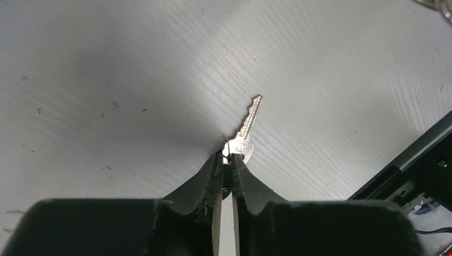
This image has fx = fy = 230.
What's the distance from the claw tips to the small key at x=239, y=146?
About 15 millimeters.
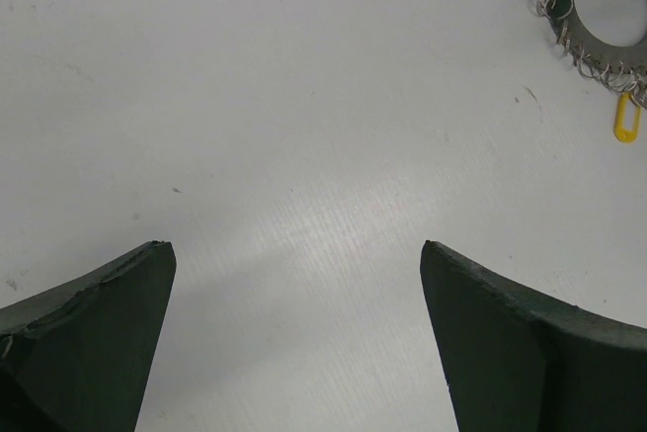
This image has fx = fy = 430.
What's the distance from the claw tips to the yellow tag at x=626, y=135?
About 381 millimeters.
